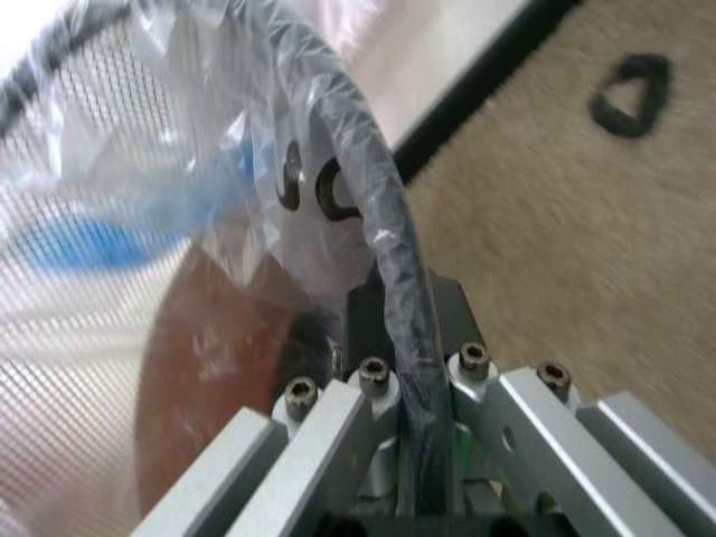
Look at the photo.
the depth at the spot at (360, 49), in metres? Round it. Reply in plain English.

From the lens, the spot at (360, 49) is about 0.27 m away.

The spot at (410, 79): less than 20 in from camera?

Yes.

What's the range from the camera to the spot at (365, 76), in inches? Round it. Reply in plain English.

Measured from the camera, the spot at (365, 76) is 12 in away.

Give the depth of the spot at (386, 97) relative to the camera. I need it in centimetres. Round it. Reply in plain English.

From the viewpoint of this photo, the spot at (386, 97) is 32 cm away.

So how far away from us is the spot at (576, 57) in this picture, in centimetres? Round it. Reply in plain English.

The camera is separated from the spot at (576, 57) by 39 cm.

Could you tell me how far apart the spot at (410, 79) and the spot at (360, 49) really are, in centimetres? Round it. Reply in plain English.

The segment joining the spot at (410, 79) and the spot at (360, 49) has a length of 6 cm.

